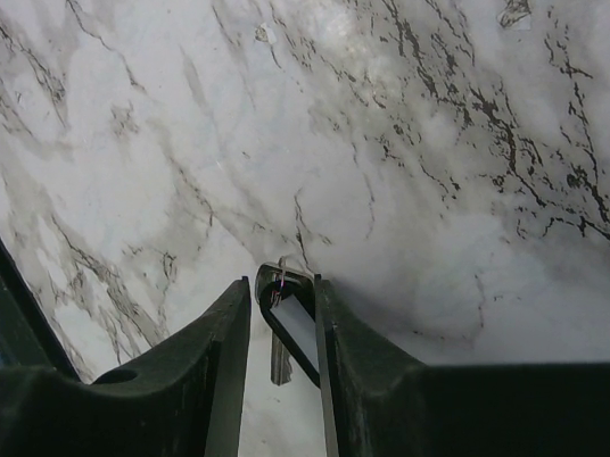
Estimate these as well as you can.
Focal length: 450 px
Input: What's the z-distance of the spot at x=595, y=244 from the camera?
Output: 4 inches.
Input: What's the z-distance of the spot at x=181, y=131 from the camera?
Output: 6 inches.
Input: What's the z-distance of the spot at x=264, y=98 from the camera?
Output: 6 inches.
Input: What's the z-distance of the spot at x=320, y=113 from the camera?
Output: 5 inches.
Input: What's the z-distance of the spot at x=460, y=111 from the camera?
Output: 4 inches.
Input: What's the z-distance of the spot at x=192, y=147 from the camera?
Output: 6 inches.
